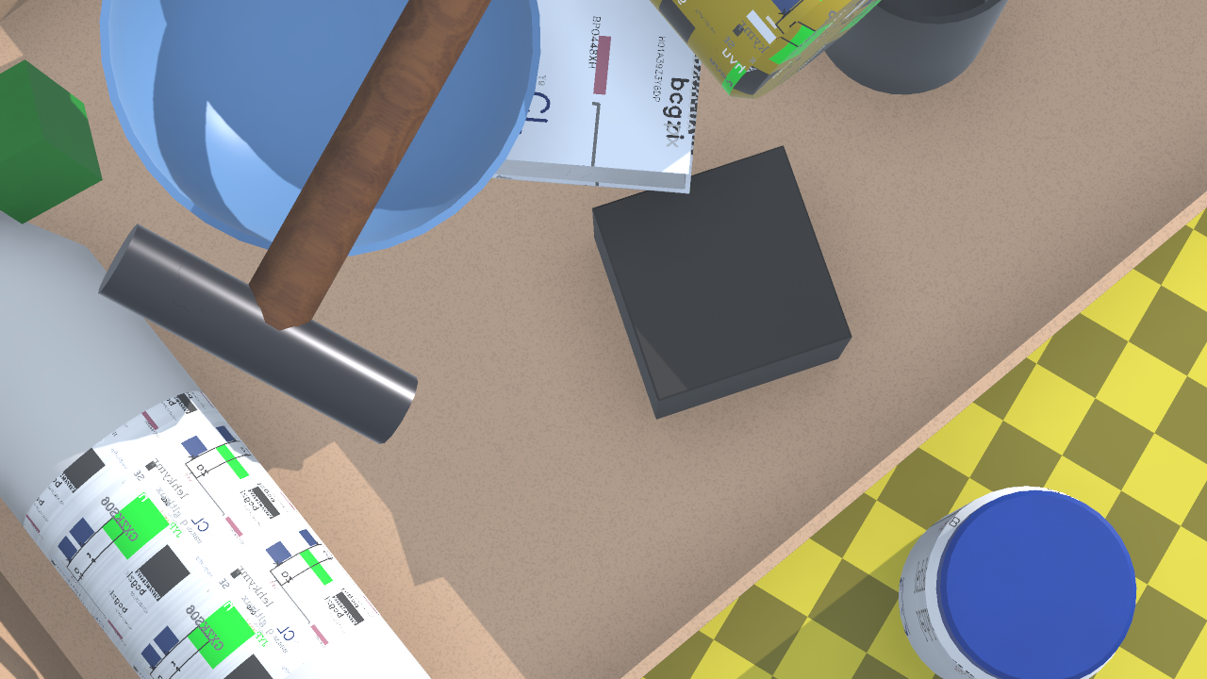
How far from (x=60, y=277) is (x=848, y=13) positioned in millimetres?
322

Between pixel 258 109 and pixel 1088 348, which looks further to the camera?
pixel 1088 348

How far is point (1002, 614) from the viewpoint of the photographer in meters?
0.791

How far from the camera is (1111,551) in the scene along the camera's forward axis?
0.795 m

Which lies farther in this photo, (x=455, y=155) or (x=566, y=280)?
(x=566, y=280)

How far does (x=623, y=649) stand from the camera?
0.894 m

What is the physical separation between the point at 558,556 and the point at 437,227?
0.150m

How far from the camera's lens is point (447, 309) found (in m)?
0.918

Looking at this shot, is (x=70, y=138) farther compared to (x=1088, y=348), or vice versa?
(x=1088, y=348)

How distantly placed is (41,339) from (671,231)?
25.0cm

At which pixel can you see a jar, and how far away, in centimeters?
[1018,588], 79.3 centimeters

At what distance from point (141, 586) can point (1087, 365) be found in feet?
1.317

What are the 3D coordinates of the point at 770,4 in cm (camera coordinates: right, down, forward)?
(5.9, -11.8, 75.7)

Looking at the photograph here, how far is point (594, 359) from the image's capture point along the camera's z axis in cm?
91.3

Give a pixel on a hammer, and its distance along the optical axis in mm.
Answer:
(311, 244), 731 mm

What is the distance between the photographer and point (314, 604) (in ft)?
2.696

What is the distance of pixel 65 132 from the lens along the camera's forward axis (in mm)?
846

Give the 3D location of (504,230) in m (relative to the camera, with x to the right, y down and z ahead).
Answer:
(-0.043, -0.047, 0.923)

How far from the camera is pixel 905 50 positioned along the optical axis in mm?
869
